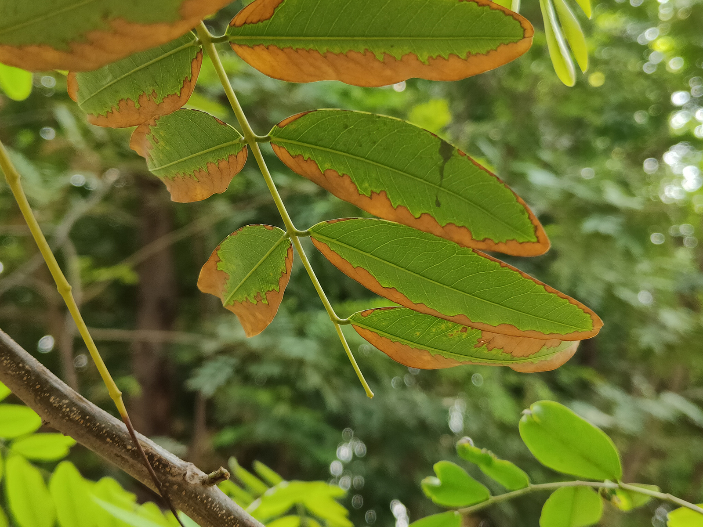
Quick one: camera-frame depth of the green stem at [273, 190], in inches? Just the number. 4.8
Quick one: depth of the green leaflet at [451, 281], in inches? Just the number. 4.2
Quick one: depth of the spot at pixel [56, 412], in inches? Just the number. 4.2
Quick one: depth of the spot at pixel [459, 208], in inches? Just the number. 3.9
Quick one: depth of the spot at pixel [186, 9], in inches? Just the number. 2.7
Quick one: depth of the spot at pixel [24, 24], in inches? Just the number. 2.9
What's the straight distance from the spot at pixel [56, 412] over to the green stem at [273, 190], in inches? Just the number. 2.4
